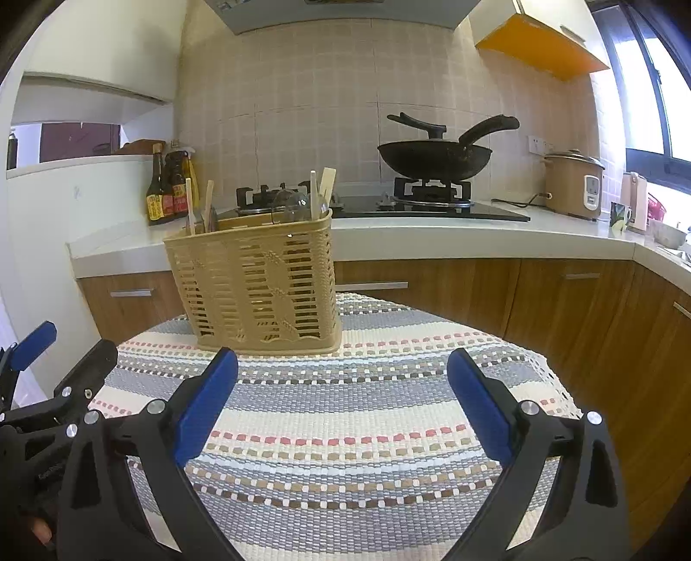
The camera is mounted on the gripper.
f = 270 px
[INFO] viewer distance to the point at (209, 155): 33.4 inches
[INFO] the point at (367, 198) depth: 29.3 inches
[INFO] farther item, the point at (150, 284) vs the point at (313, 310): the point at (150, 284)
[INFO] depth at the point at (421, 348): 10.9 inches
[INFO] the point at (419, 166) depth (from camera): 22.5 inches
